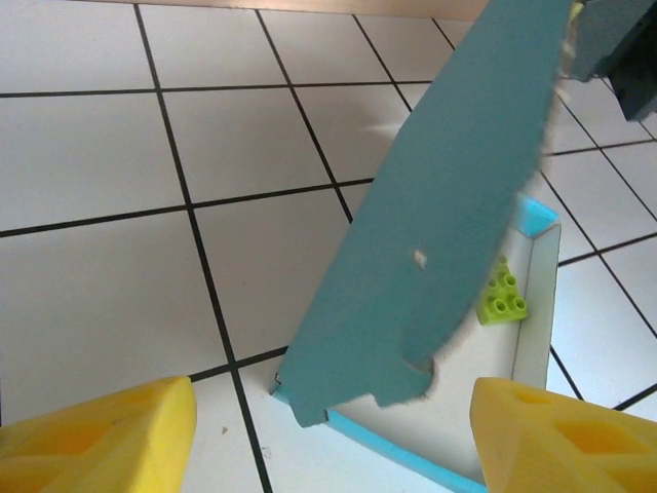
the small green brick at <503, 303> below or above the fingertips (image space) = Above.
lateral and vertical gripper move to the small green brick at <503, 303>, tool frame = Right 0.112 m, down 0.076 m.
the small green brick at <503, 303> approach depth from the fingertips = 0.151 m.
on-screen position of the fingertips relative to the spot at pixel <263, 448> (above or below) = Above.
